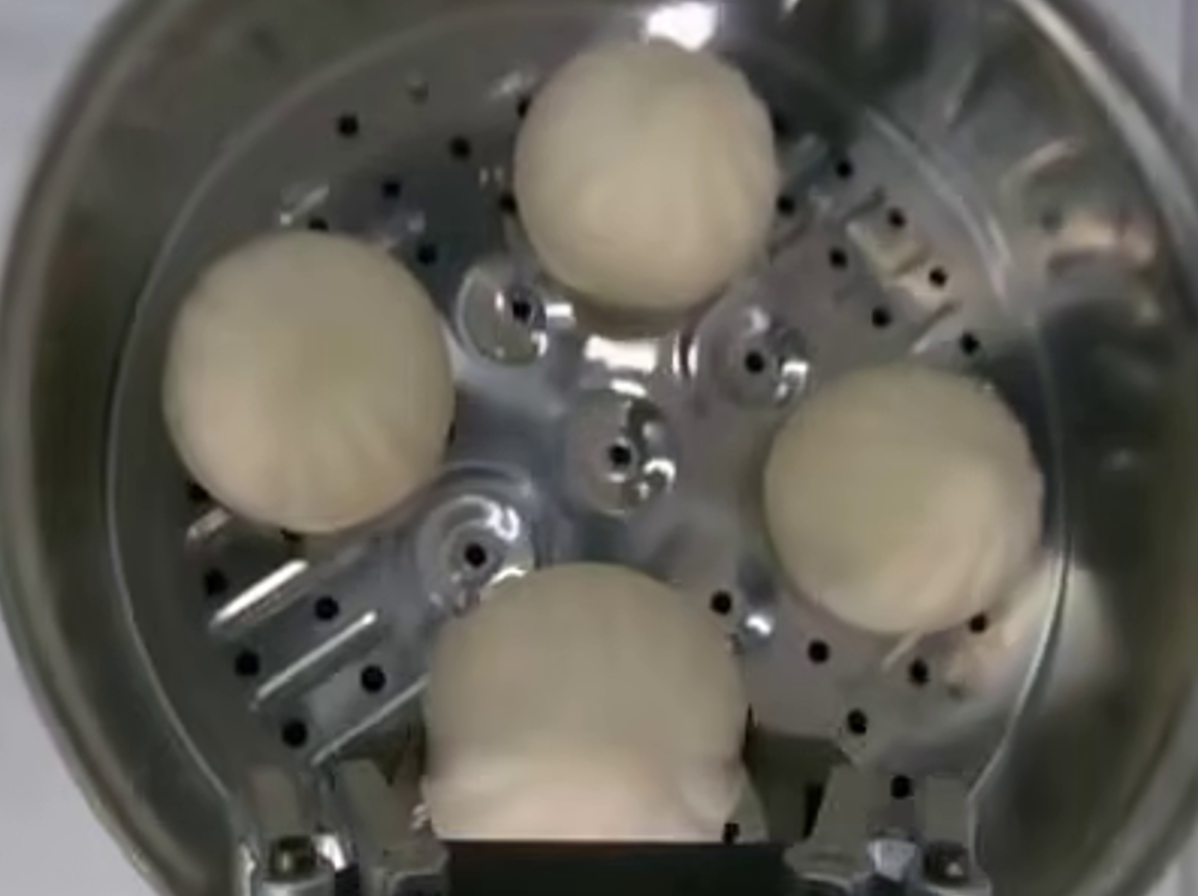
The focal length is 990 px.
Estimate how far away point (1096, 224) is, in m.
0.261
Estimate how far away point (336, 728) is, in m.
0.263
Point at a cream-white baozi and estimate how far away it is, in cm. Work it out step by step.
Location: (309, 381)
Endpoints: (286, 526), (334, 237)
Apparent span = √((334 - 286)² + (526 - 237)²) = 293 px
Actual span ≈ 7.2 cm
Distance from the camera = focal length · actual span / apparent span = 990 · 7.2 / 293 = 24.3 cm
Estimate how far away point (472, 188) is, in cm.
29.3
